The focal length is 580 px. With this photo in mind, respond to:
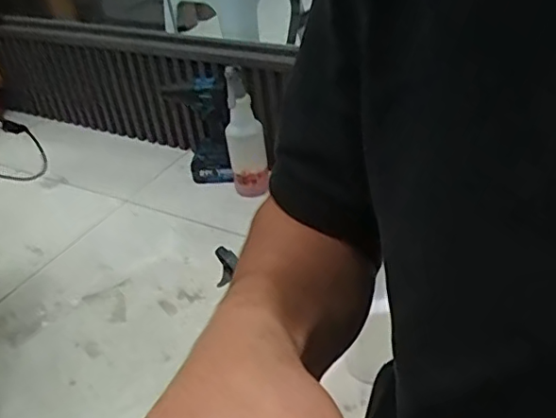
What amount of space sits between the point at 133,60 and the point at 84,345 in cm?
69.2

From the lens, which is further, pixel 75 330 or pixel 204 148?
pixel 204 148

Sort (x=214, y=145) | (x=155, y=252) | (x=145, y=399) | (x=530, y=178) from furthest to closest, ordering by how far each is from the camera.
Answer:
(x=214, y=145) > (x=155, y=252) > (x=145, y=399) > (x=530, y=178)

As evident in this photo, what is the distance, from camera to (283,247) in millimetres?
327

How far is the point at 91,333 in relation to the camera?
1.05 meters

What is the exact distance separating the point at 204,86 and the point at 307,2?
396 millimetres

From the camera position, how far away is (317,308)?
0.28 m

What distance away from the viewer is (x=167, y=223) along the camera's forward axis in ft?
4.37

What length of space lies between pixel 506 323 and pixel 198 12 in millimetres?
2215

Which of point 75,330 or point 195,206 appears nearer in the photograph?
point 75,330

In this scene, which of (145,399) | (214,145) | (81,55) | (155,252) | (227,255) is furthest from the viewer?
(81,55)

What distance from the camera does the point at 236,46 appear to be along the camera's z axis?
1.55 metres

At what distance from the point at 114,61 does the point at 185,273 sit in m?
0.61

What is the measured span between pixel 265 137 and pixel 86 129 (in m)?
0.63

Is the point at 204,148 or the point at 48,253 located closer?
the point at 48,253

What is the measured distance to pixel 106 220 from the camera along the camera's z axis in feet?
4.44

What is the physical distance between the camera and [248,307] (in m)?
0.23

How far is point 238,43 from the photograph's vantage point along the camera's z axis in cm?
154.5

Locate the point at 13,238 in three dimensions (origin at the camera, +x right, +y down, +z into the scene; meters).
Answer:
(-0.537, 0.060, 1.184)

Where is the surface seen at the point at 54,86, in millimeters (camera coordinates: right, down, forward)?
(-655, -358, 1708)

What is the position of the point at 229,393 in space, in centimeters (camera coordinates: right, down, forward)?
(-1.4, 5.3, 16.8)

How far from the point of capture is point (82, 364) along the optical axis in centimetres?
99.9

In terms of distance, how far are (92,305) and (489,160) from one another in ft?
2.91
